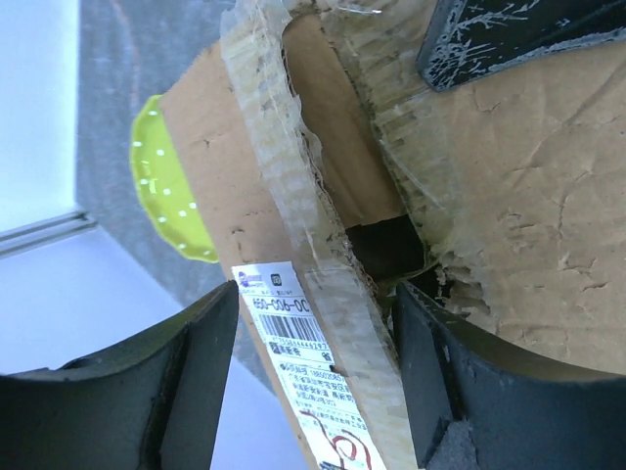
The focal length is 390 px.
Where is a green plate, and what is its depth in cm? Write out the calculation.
Location: (166, 198)
Endpoints: (138, 115), (189, 257)
Size in pixels = √((189 - 138)² + (257 - 115)²) = 151 px
Real size ≈ 17.8 cm
Distance from the camera = focal length × real size / size in pixels = 390 × 17.8 / 151 = 46.0 cm
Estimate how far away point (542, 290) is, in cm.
12.0
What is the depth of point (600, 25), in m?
0.08
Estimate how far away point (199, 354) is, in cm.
9.9
